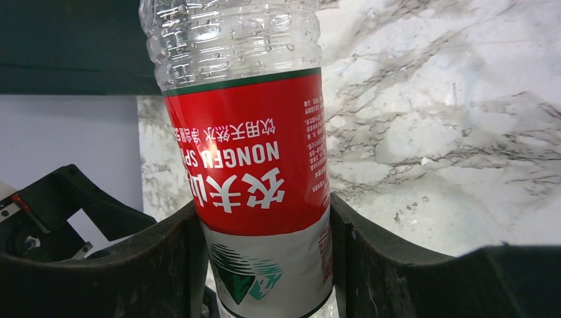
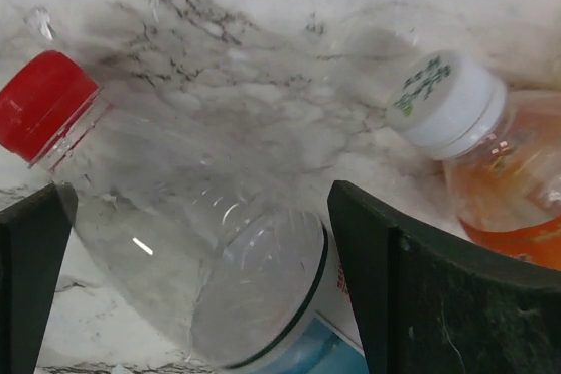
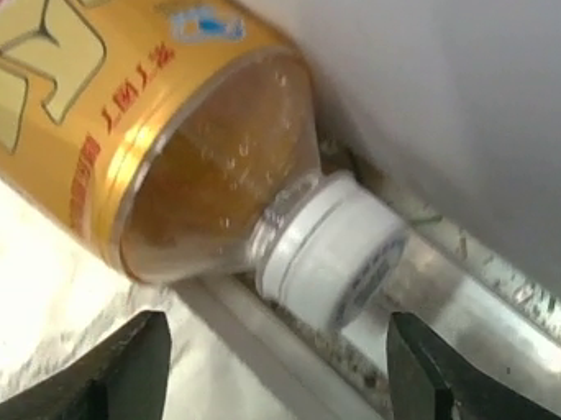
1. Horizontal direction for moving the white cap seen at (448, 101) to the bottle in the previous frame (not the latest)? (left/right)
Right
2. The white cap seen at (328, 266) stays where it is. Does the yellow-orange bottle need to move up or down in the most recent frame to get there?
Down
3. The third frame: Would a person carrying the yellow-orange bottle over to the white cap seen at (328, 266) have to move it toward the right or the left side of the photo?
Right
